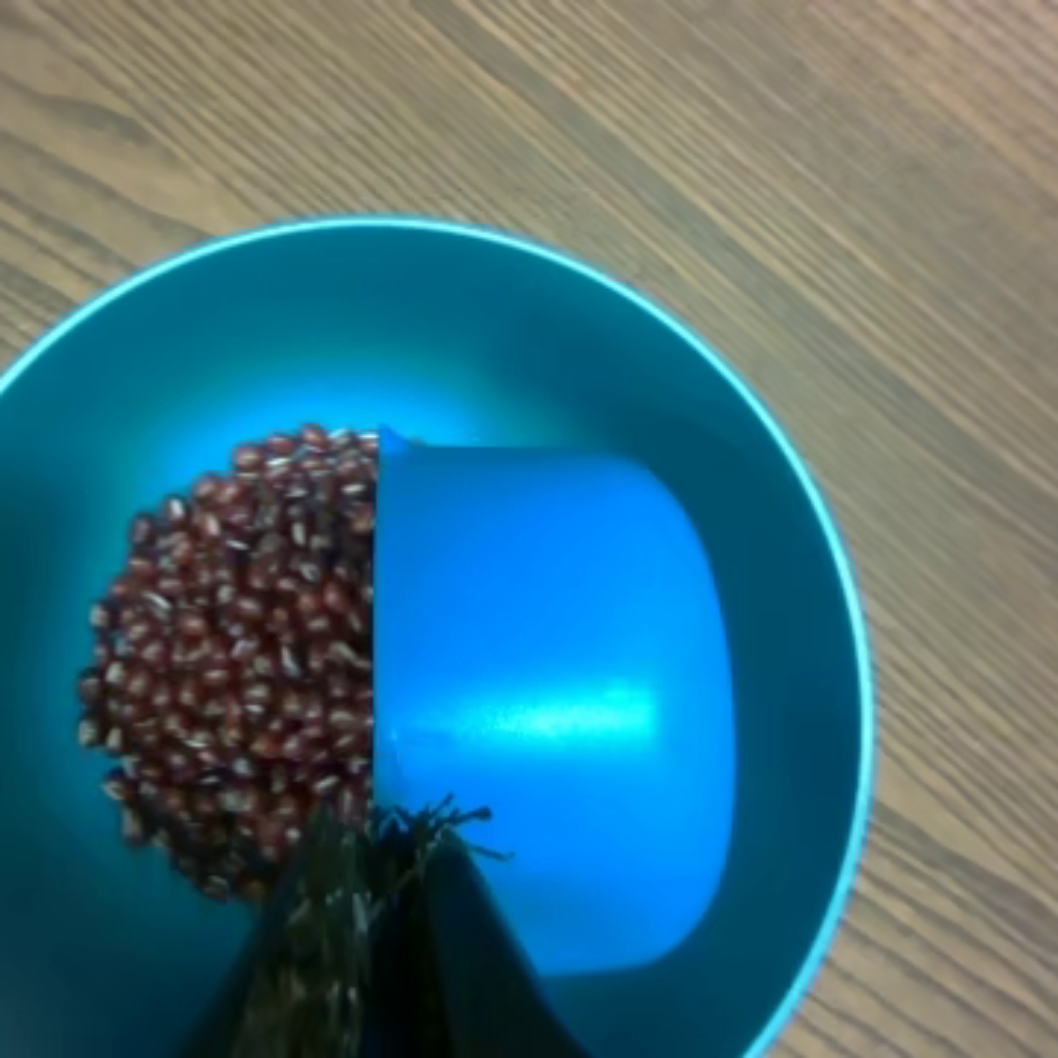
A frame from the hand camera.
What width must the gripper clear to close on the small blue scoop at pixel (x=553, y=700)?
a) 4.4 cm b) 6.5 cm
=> a)
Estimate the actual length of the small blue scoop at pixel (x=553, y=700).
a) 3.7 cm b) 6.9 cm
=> b)
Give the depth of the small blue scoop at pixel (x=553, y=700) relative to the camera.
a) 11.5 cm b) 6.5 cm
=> a)
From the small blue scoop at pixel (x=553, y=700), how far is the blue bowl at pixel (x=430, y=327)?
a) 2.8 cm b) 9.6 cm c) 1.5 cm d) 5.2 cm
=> b)
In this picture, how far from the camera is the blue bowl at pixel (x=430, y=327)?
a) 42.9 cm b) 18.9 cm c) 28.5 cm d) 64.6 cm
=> b)
